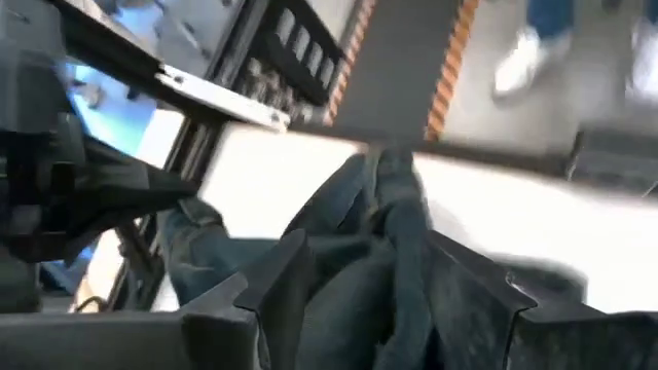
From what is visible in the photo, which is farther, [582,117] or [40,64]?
[582,117]

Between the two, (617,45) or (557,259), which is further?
(617,45)

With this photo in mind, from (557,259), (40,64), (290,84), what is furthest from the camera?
(290,84)

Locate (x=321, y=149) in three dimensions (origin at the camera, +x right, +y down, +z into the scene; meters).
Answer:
(-0.013, -0.045, 0.390)

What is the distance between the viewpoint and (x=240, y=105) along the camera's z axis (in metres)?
0.43

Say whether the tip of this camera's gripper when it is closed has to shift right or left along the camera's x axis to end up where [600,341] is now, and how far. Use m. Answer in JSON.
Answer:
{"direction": "right", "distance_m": 0.024}

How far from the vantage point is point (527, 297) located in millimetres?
62

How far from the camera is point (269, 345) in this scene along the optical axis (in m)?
0.07

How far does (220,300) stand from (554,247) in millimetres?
264

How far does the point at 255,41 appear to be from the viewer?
1.678ft

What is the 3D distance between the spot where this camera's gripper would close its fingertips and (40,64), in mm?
146

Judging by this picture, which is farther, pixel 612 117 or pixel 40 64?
pixel 612 117

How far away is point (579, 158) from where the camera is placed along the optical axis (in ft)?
0.69

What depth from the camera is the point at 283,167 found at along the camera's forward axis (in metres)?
0.41

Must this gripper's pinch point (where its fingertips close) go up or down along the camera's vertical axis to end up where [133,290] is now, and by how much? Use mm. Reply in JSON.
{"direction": "down", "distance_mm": 117}

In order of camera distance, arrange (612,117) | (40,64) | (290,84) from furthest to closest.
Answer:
1. (612,117)
2. (290,84)
3. (40,64)

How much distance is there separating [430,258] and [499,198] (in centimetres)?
21.4

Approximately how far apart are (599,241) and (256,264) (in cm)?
26.1

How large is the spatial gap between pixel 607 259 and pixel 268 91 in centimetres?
48.2

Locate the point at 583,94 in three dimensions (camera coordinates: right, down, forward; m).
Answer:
(0.742, -0.278, 0.972)

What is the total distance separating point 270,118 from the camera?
440mm

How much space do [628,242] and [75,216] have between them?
0.35 metres

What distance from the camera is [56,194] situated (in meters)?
0.17

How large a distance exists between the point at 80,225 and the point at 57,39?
9.5cm

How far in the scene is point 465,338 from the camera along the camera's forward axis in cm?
7.6

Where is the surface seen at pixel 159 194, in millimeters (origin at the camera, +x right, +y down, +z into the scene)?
(-110, 4, 212)

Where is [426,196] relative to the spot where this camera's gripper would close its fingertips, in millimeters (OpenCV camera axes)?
(77, -11, 199)
